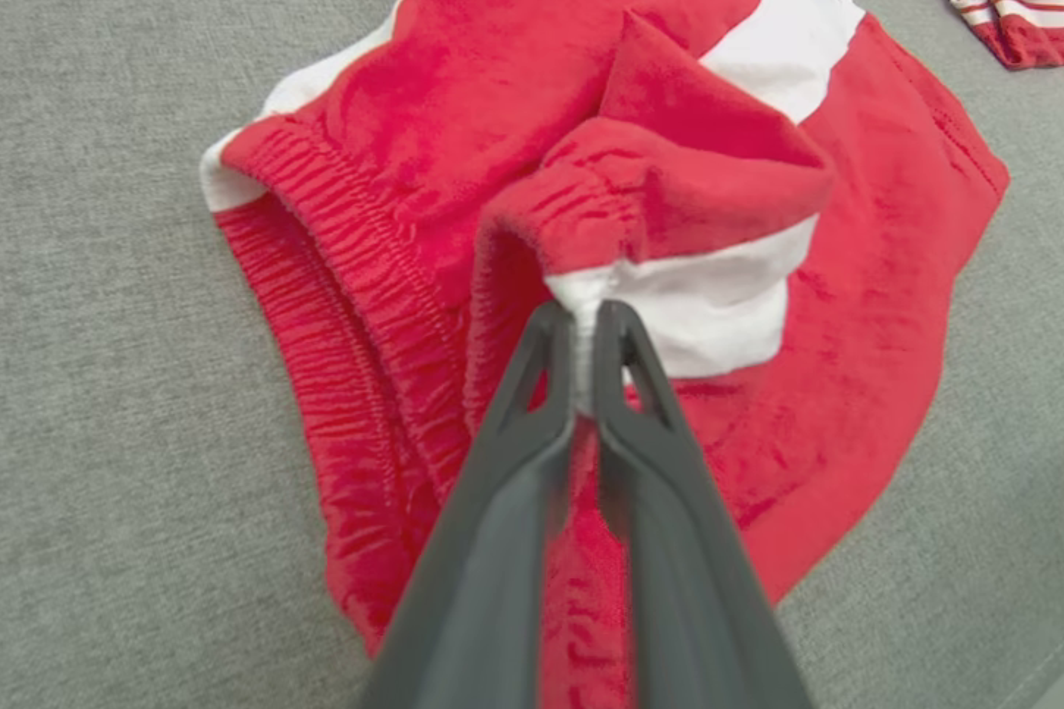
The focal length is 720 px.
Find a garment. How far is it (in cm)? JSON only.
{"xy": [768, 203], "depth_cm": 12.5}
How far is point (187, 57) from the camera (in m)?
0.19
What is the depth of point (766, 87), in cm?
21.4
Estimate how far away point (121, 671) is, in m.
0.12
